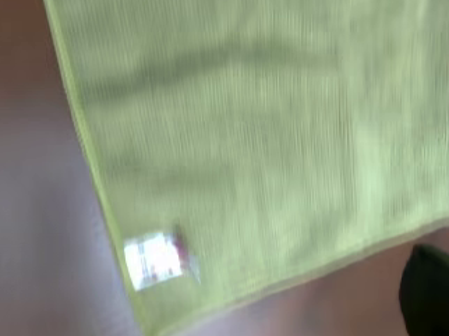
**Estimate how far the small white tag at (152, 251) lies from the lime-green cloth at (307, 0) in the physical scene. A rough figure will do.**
approx. 15 cm

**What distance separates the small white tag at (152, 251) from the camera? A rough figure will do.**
approx. 24 cm

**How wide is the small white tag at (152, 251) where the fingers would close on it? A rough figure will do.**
approx. 3 cm

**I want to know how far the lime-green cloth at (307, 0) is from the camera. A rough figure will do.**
approx. 23 cm

